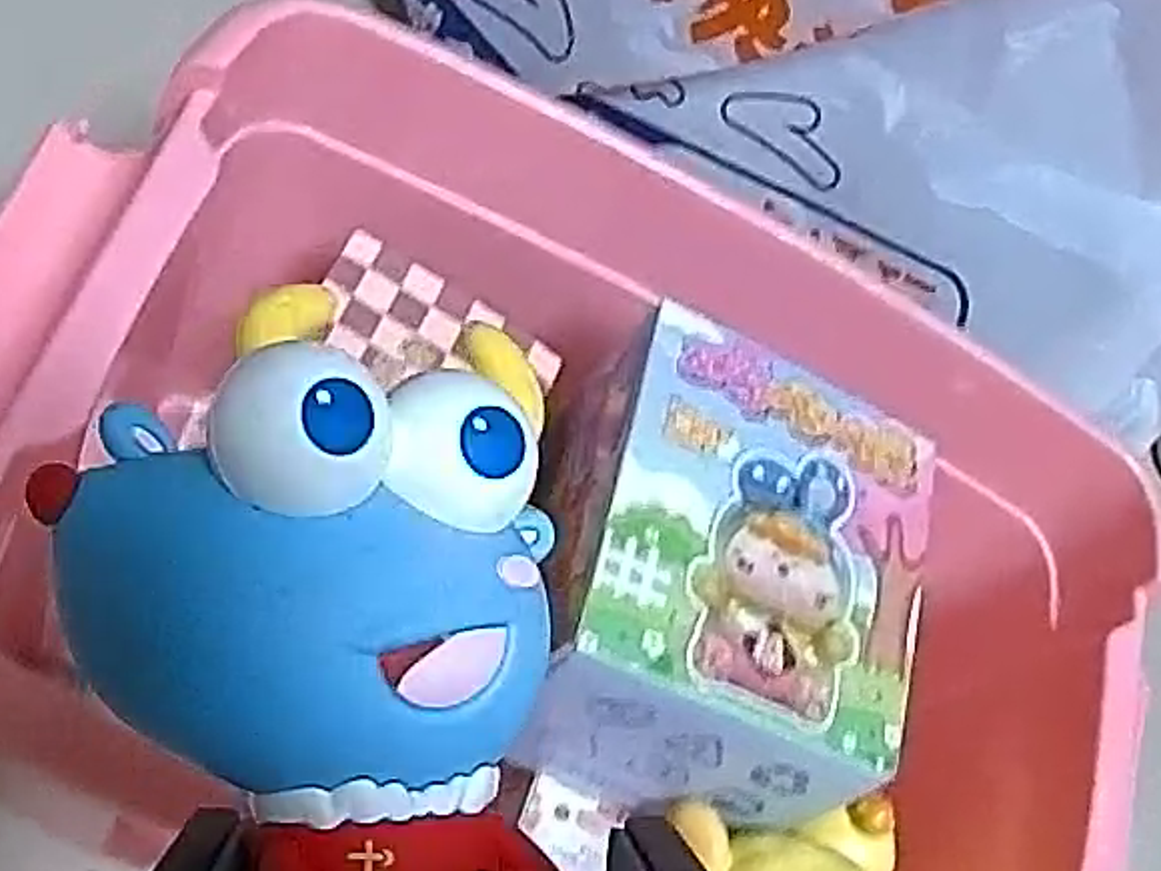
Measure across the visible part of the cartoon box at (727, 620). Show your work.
True size: about 10.5 cm
Edge pixels: (703, 795), (765, 350)
Apparent size = sqrt((765 - 703)^2 + (795 - 350)^2) = 449 px
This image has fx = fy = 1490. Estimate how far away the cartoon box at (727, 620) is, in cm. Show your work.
Depth = focal length * true size / apparent size = 1490 * 10.5 / 449 = 34.8 cm
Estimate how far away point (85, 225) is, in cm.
31.9
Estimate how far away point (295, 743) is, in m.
0.132
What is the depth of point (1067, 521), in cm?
38.4
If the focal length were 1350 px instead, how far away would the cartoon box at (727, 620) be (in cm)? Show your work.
Depth = focal length * true size / apparent size = 1350 * 10.5 / 449 = 31.6 cm
